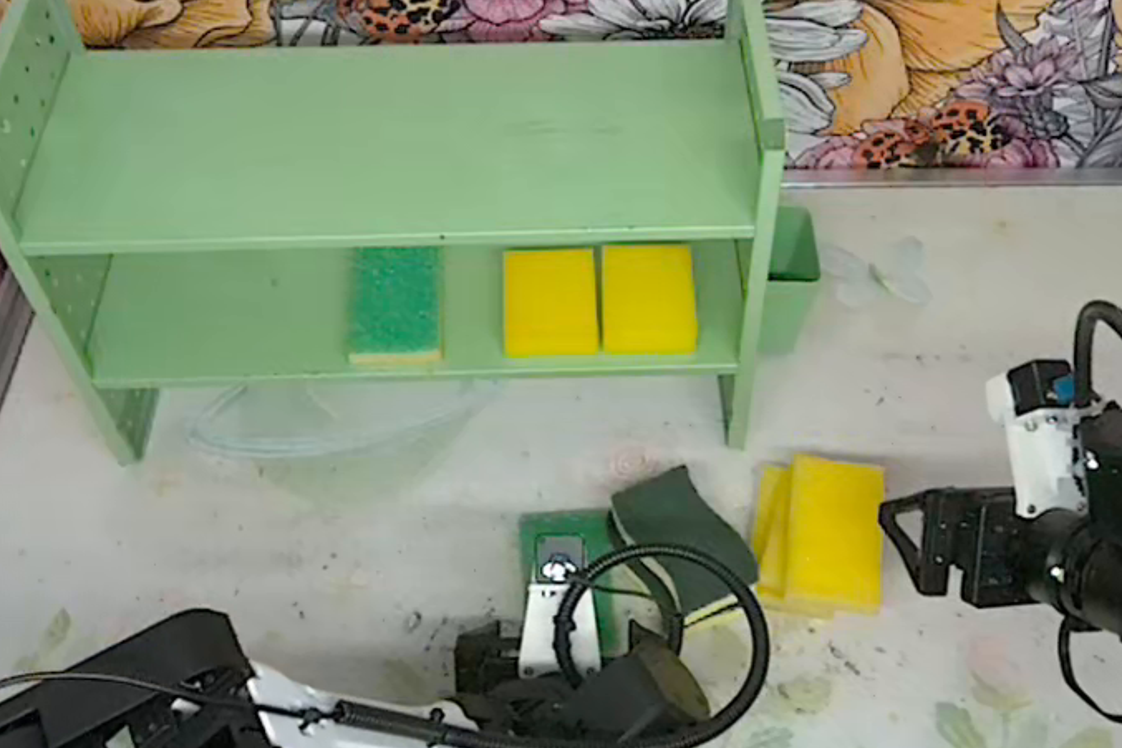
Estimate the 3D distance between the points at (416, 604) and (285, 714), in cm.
44.9
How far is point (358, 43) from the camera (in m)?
1.172
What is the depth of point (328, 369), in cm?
94.1
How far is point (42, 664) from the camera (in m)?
0.922
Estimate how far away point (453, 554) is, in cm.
98.5
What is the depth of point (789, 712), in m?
0.899
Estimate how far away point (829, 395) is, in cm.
109.2
